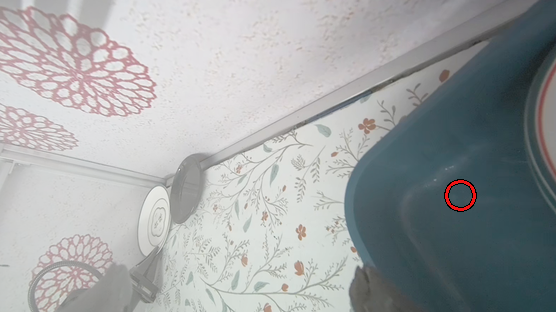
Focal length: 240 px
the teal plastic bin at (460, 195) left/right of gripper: Right.
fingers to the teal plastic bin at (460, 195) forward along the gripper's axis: 9.0 cm.
